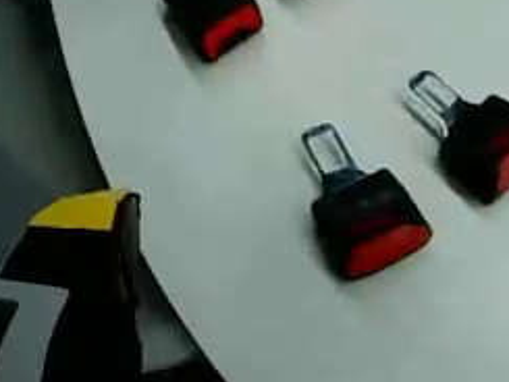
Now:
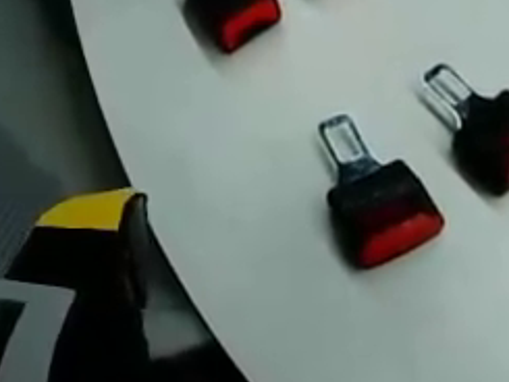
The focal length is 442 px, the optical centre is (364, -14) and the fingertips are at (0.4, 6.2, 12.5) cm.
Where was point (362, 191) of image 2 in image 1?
[348, 200]
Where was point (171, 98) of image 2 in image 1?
[154, 108]
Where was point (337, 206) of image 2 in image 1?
[322, 216]
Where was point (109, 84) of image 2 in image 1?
[91, 94]
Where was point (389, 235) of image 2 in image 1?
[376, 245]
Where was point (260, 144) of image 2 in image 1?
[244, 154]
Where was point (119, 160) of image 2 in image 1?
[101, 170]
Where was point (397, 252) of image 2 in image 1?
[385, 262]
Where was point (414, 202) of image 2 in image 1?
[400, 211]
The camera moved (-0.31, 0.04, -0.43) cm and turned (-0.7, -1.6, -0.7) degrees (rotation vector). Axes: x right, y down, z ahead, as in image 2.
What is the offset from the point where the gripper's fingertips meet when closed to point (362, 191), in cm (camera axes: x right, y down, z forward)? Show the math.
Match in image 1: (348, 200)
Lens distortion: too large to triangulate
Estimated depth ≈ 20.8 cm
Right of the camera ≈ -0.1 cm
Down from the camera ≈ 10.4 cm
From the fingertips = (right, down, depth) - fingertips = (-0.1, 10.4, 20.8) - (0.4, 6.2, 12.5) = (-0.5, 4.2, 8.3) cm
If I closed now, would that point be between the fingertips? no
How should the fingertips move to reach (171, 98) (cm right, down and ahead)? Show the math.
Match in image 1: (154, 108)
Lens distortion: too large to triangulate
Estimated depth ≈ 26.6 cm
Right of the camera ≈ -12.8 cm
Down from the camera ≈ 7.4 cm
From the fingertips = (right, down, depth) - fingertips = (-12.8, 7.4, 26.6) - (0.4, 6.2, 12.5) = (-13.2, 1.2, 14.1) cm
If I closed now, would that point be between the fingertips? no
